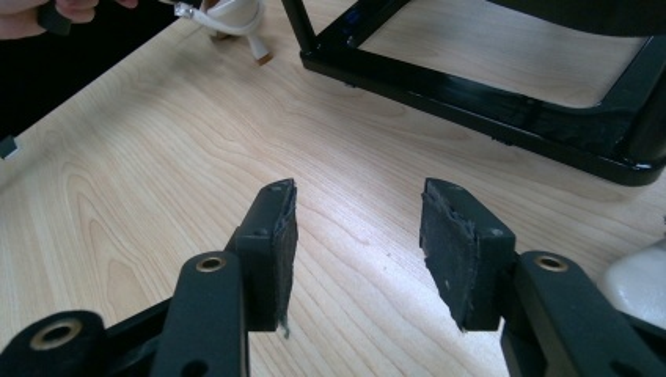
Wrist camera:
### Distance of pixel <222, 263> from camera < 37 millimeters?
No.

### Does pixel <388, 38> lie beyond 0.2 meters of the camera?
Yes.

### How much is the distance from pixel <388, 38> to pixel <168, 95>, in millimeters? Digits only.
242

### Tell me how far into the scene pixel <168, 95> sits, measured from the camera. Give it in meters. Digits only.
0.37

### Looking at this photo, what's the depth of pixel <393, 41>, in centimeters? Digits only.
30

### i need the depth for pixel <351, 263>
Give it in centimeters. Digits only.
19

